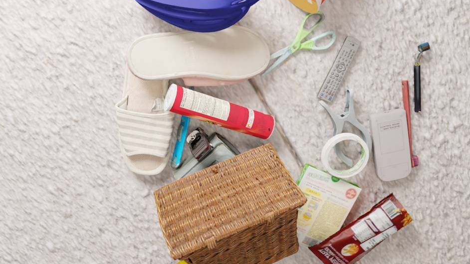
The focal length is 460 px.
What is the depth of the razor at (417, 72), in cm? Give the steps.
Edge pixels: (425, 42), (415, 112)
Actual span across the view ≈ 14.4 cm
Span in pixels = √((425 − 415)² + (112 − 42)²) = 71 px
Distance from the camera = focal length × actual span / span in pixels = 460 × 14.4 / 71 = 93.3 cm
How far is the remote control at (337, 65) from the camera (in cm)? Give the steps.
Edge pixels: (354, 37), (322, 100)
Actual span across the view ≈ 14.1 cm
Span in pixels = √((354 − 322)² + (100 − 37)²) = 71 px
Distance from the camera = focal length × actual span / span in pixels = 460 × 14.1 / 71 = 91.4 cm
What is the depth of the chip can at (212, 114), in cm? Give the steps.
Edge pixels: (165, 96), (273, 130)
Actual span across the view ≈ 21.7 cm
Span in pixels = √((273 − 165)² + (130 − 96)²) = 113 px
Distance from the camera = focal length × actual span / span in pixels = 460 × 21.7 / 113 = 88.3 cm
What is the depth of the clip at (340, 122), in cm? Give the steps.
Edge pixels: (323, 100), (348, 165)
Actual span across the view ≈ 14.3 cm
Span in pixels = √((348 − 323)² + (165 − 100)²) = 70 px
Distance from the camera = focal length × actual span / span in pixels = 460 × 14.3 / 70 = 94.0 cm
